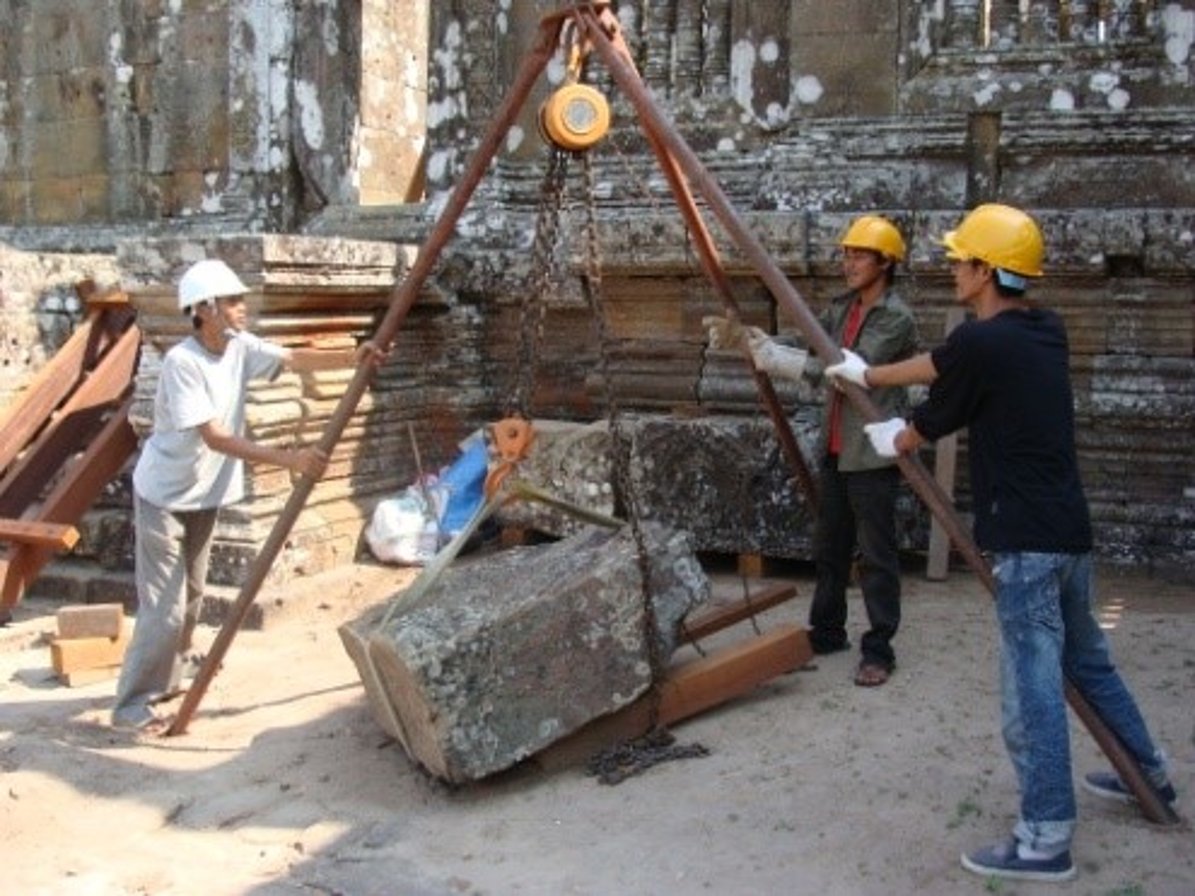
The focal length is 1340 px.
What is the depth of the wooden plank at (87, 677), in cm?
533.0
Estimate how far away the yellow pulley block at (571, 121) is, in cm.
401.6
